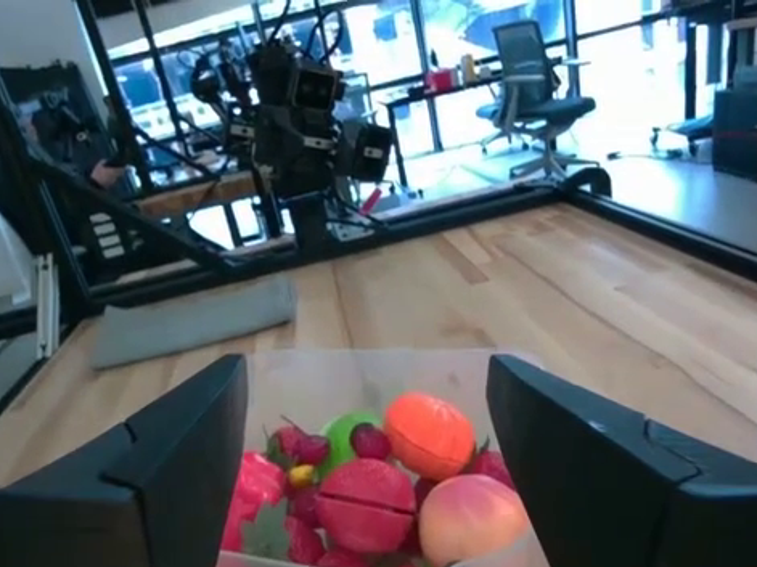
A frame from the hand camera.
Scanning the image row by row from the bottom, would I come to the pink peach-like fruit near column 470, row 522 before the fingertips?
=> yes
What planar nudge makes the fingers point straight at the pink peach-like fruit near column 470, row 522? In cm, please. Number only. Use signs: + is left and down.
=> -5, +13
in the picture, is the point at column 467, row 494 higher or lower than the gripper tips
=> lower
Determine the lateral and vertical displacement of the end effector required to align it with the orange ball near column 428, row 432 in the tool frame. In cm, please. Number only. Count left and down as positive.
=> -4, +12
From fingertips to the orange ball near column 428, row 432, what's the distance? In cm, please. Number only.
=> 19
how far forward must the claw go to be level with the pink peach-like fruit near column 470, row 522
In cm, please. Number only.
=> 9
